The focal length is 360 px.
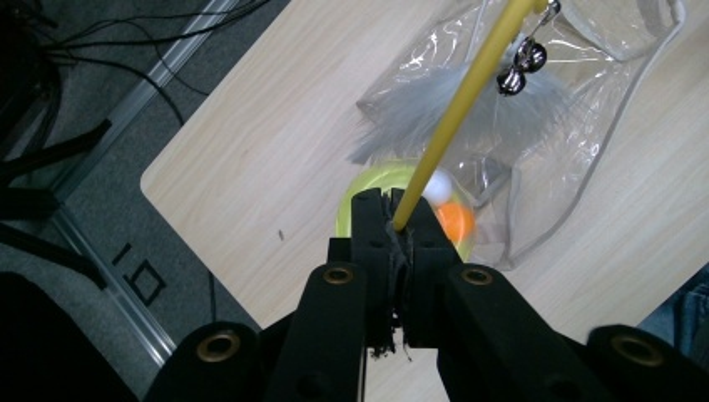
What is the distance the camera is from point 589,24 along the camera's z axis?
433mm

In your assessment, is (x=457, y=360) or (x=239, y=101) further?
(x=239, y=101)

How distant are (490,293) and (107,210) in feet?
4.921

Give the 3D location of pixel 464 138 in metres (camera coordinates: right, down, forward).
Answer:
(0.136, -0.076, 0.442)

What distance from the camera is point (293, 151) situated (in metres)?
0.497

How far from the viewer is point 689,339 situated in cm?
43.4

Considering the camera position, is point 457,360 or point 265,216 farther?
point 265,216

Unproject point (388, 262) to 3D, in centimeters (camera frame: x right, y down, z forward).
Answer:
(0.9, 1.5, 8.8)

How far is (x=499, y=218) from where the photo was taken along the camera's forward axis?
0.446 m

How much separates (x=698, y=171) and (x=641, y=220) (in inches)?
3.18

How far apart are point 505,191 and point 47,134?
160.4cm

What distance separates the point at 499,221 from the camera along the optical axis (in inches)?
17.57

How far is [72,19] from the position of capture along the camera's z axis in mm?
1319

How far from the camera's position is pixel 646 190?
0.419m

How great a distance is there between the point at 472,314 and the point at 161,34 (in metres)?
1.501

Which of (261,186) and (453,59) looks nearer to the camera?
(453,59)

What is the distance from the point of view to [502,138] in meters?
0.439
